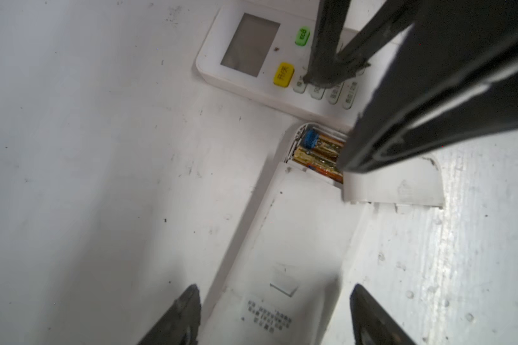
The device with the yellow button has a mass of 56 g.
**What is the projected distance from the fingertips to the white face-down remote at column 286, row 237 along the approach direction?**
Still 0.022 m.

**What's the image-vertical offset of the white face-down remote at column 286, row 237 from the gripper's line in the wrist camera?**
Moving 0.011 m up aligns it.

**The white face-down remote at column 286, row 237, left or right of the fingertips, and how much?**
Close to 0.008 m to the right.

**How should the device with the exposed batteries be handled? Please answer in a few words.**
Gently, without dislodging the batteries

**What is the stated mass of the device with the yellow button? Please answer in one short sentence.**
The stated mass of the device is 56 g.

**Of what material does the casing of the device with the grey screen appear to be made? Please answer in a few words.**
Hard white plastic

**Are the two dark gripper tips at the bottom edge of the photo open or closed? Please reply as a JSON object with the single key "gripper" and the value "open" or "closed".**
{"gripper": "open"}

